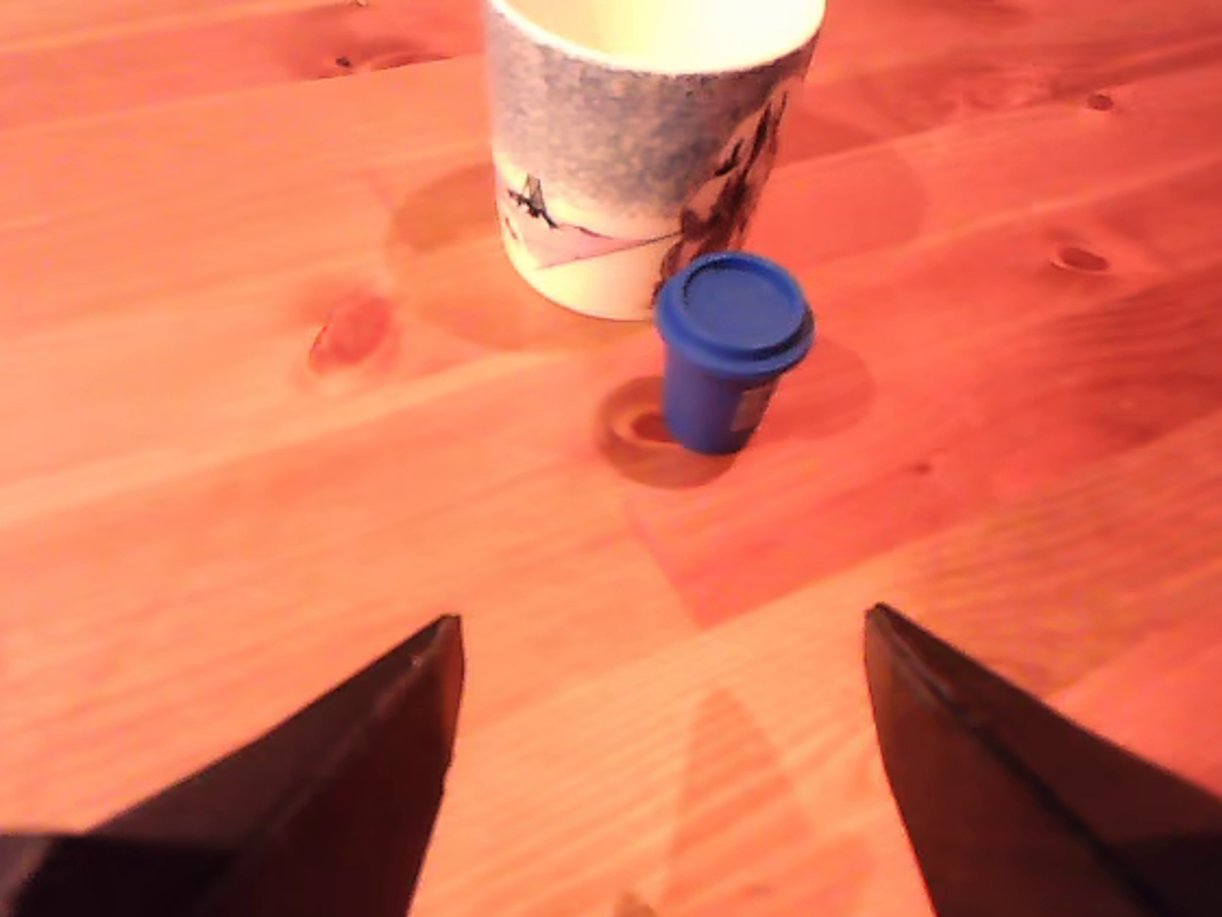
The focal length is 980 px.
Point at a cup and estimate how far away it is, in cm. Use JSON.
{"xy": [650, 27], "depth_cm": 28.3}
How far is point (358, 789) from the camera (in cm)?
9.3
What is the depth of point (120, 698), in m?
0.195
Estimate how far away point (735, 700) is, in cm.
20.8
